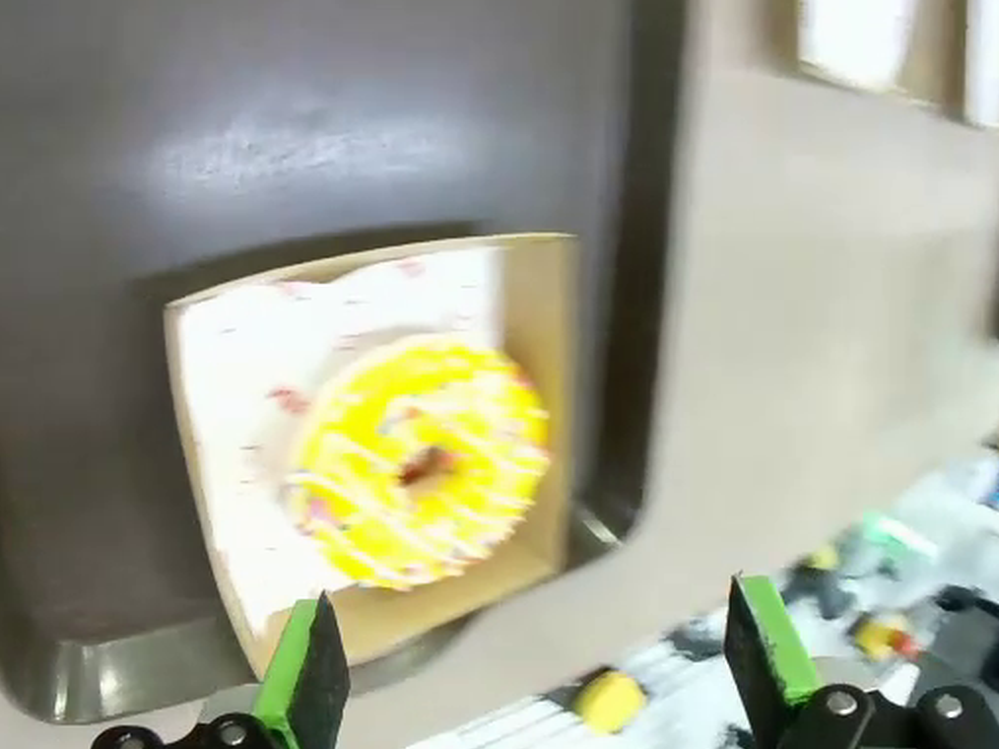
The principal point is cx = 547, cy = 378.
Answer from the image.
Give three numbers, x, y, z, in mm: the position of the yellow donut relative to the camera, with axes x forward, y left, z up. (244, 45, -29)
